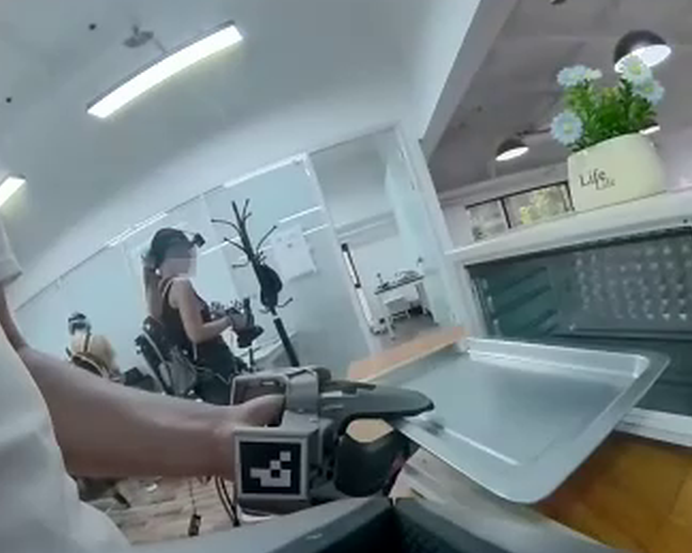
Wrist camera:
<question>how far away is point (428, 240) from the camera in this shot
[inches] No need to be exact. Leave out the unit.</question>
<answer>131</answer>
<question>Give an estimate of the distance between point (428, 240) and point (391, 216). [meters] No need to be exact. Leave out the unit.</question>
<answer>0.78</answer>
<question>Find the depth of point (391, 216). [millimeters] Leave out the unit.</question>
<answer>3974</answer>
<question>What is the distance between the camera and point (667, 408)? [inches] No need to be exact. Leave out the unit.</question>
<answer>9</answer>
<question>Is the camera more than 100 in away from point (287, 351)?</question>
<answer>Nope</answer>
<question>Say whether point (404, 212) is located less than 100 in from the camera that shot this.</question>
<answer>Nope</answer>
